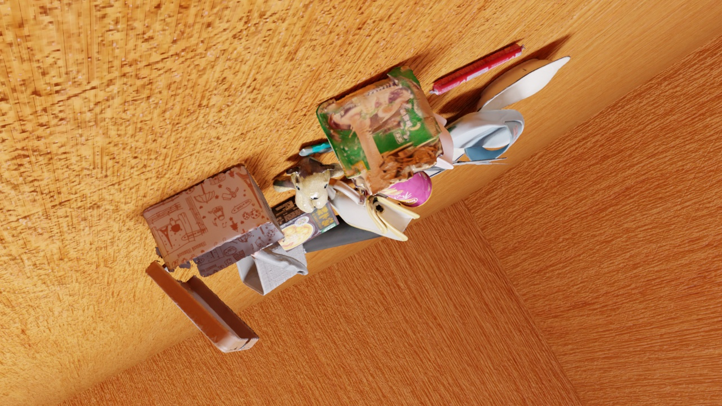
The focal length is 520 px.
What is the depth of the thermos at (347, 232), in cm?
108.9
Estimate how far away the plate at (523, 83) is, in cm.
89.0
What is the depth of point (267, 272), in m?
0.985
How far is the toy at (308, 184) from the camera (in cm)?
74.0
